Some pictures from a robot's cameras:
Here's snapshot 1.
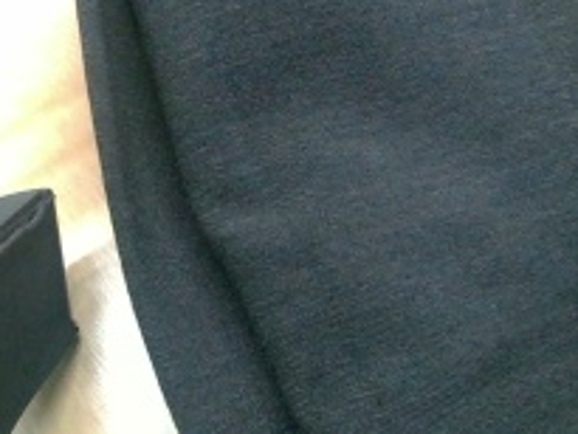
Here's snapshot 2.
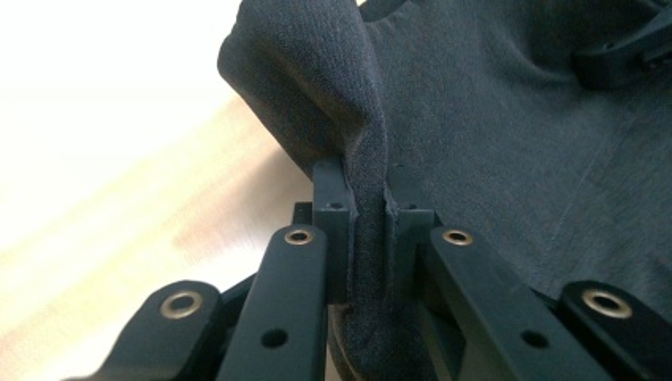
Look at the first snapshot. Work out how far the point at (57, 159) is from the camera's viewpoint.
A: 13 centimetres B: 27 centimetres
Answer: A: 13 centimetres
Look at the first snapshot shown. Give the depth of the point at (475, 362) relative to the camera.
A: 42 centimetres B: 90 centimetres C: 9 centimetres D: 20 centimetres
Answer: C: 9 centimetres
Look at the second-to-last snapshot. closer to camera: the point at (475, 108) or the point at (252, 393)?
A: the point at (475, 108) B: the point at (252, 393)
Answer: B: the point at (252, 393)
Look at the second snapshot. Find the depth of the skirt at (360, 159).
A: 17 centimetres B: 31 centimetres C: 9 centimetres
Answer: C: 9 centimetres
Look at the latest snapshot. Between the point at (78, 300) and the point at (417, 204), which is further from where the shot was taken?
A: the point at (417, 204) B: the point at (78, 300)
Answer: B: the point at (78, 300)
